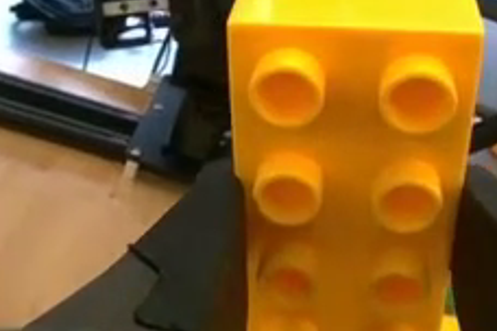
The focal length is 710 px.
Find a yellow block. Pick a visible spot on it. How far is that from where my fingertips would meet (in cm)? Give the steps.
Where the fingertips would meet: at (355, 199), depth ≈ 11.0 cm
Yellow block: at (354, 40), depth ≈ 8.8 cm
Forward = object depth - fingertip depth = 8.8 - 11.0 = -2.2 cm
Right of the fingertips ≈ -0.2 cm
Down from the fingertips ≈ -2.4 cm
Distance = √(forward² + right² + down²) = √((-2.2)² + (-0.2)² + (-2.4)²) = 3.3 cm
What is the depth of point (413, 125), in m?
0.089
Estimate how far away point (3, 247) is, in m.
0.529
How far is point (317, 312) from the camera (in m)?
0.107
